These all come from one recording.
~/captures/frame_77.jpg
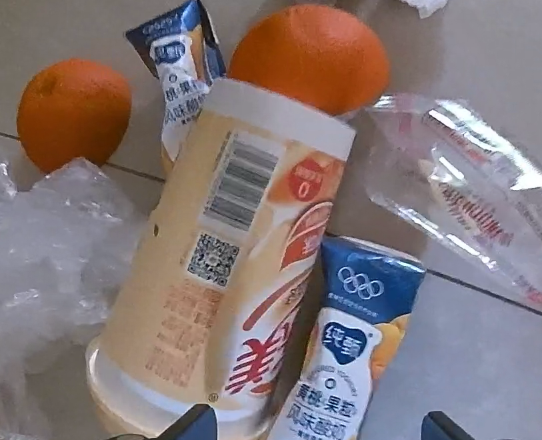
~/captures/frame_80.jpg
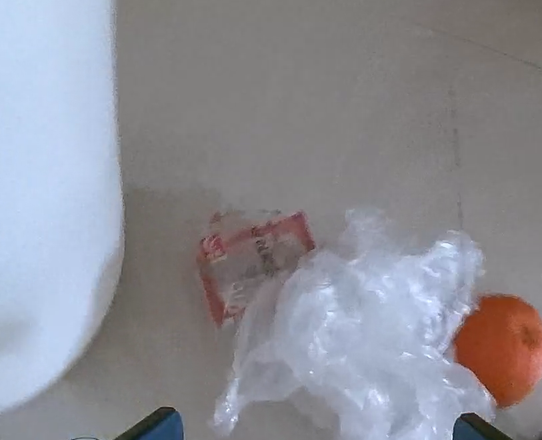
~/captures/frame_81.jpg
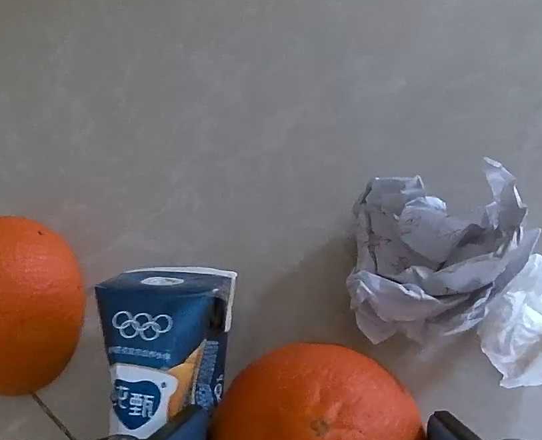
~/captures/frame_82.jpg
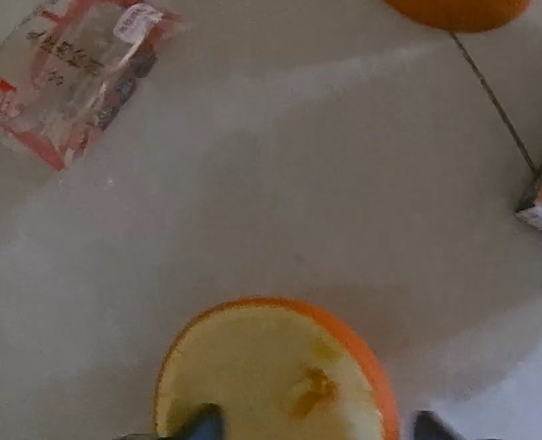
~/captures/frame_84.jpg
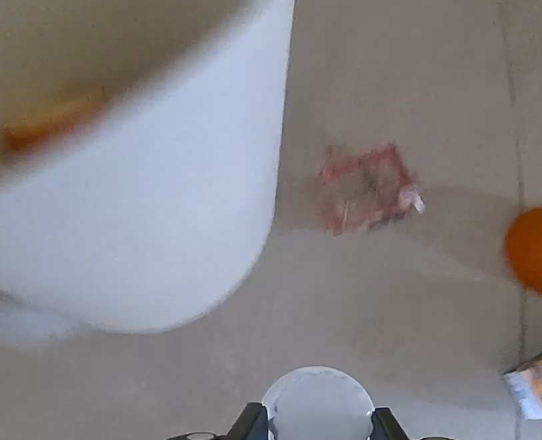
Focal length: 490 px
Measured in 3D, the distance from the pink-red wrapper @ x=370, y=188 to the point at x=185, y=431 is 239 mm.
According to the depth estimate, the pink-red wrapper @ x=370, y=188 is 405 mm from the camera.
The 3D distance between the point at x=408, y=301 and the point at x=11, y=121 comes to 332 mm.
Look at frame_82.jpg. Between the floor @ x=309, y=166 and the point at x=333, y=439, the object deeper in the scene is the floor @ x=309, y=166.
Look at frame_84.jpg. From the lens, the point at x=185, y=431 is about 336 mm away.
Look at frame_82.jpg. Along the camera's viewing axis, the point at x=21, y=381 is 178 mm out.
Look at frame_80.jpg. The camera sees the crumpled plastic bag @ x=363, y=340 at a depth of 205 mm.
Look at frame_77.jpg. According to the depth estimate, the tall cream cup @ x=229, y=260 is 158 mm from the camera.
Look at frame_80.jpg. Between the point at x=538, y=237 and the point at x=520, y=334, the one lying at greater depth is the point at x=538, y=237.
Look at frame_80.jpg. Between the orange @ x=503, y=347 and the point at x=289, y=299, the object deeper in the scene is the orange @ x=503, y=347.
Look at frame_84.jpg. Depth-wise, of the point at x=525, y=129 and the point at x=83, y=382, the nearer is the point at x=83, y=382.
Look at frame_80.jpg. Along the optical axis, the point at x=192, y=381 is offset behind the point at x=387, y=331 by 53 mm.
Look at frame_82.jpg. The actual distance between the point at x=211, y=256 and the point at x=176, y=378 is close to 50 mm.
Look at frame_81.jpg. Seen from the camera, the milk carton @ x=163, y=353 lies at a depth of 123 mm.
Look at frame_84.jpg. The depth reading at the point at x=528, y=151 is 425 mm.
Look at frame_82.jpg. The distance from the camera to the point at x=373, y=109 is 176 mm.
